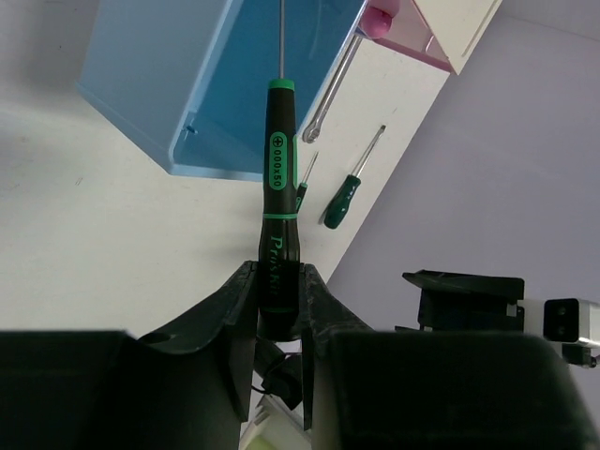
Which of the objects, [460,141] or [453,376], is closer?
[453,376]

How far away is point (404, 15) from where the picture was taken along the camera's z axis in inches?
8.51

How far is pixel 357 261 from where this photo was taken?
899 millimetres

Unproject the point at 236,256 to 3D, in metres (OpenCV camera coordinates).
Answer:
(-0.077, 0.038, 0.503)

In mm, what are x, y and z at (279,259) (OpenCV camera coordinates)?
(-5, 11, 136)

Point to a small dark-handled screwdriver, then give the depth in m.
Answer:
(280, 187), 0.136 m

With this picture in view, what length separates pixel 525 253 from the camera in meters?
0.73

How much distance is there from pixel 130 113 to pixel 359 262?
0.80m

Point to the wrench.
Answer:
(333, 80)

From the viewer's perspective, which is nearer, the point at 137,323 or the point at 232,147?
the point at 232,147

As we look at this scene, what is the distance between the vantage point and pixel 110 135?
272mm

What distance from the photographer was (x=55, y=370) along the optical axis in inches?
1.25

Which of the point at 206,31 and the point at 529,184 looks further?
the point at 529,184

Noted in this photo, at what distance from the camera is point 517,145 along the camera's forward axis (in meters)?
0.73

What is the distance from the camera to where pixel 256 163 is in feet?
0.60

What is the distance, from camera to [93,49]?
0.518 feet

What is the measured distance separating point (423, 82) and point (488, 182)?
26.1cm

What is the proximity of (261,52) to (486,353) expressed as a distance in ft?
0.64

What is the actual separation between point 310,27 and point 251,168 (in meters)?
0.07
